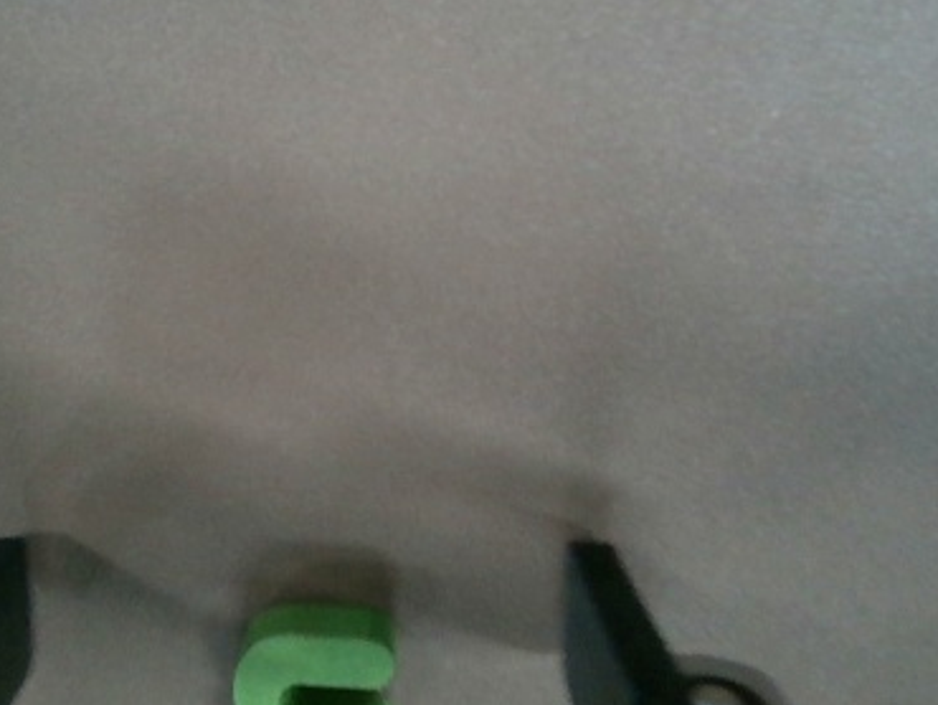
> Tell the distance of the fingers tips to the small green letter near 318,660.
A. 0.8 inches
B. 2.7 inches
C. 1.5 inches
A. 0.8 inches
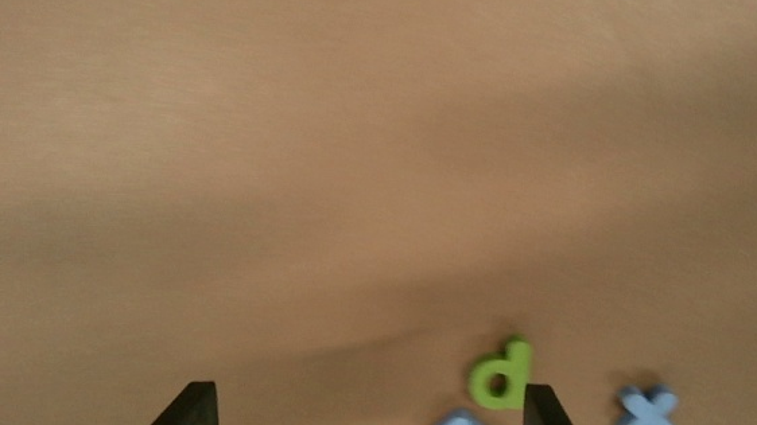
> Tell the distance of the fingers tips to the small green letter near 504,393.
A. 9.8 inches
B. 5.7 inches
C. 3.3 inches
C. 3.3 inches
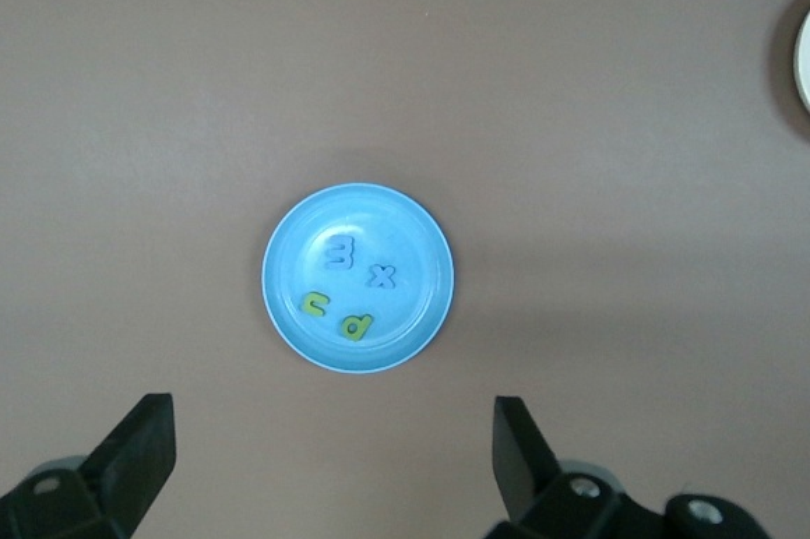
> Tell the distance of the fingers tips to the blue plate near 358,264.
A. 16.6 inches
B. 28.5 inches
A. 16.6 inches
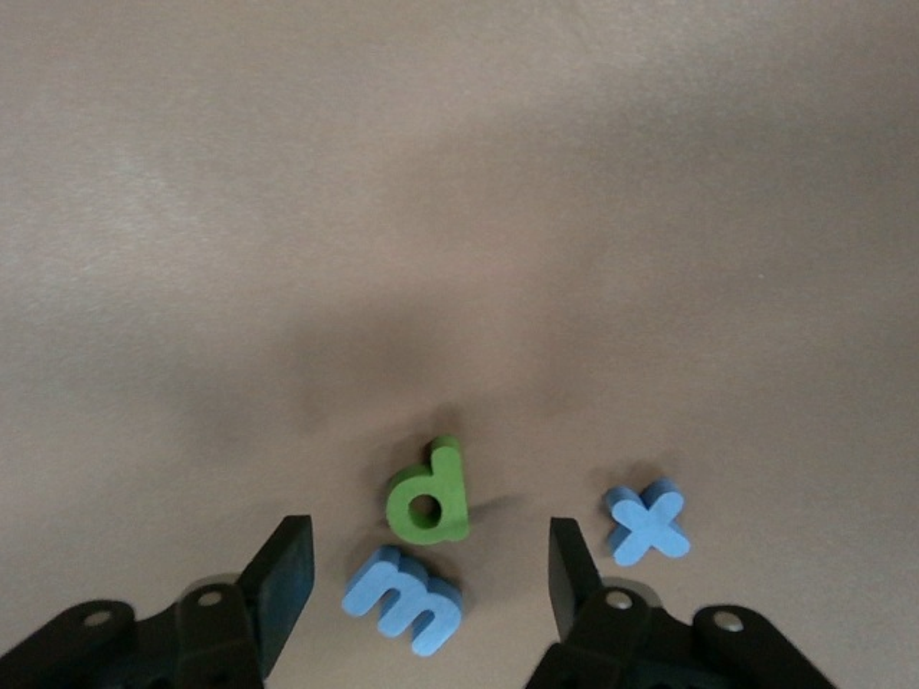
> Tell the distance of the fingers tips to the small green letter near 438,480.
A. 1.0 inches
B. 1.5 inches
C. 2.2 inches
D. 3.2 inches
A. 1.0 inches
